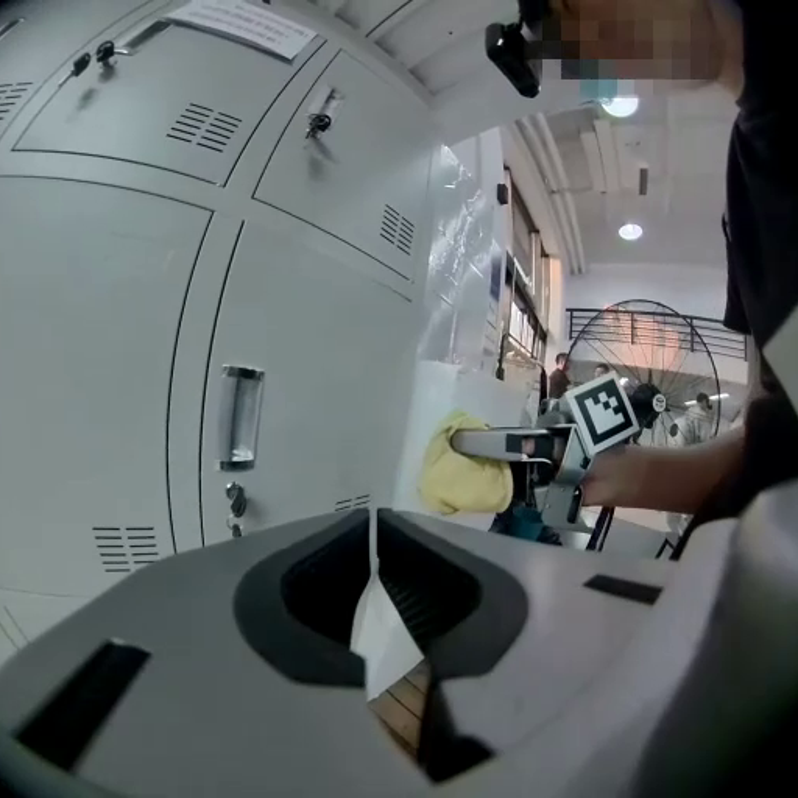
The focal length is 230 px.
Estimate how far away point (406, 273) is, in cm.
34.5
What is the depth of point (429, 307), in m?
0.511
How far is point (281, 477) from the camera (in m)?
0.261
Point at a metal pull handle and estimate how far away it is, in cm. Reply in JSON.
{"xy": [239, 418], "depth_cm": 22.3}
